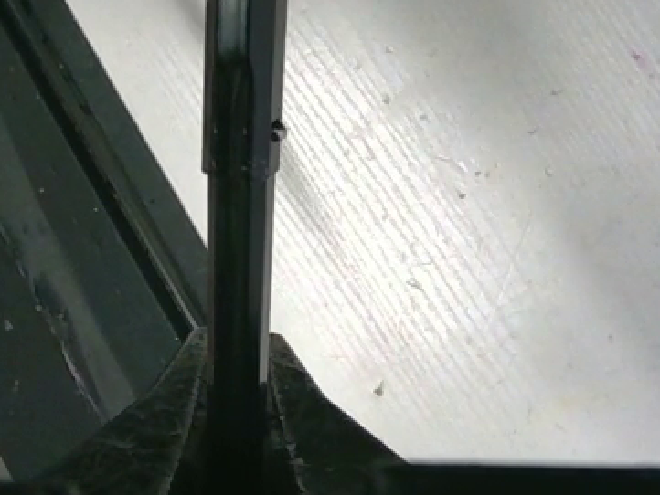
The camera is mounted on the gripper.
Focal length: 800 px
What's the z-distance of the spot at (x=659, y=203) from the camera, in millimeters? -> 309
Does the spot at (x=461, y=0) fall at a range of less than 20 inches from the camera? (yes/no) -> Yes.
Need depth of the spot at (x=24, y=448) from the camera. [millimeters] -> 408
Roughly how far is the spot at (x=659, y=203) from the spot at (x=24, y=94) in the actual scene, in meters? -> 0.301
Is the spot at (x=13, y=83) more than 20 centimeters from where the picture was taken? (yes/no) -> Yes.
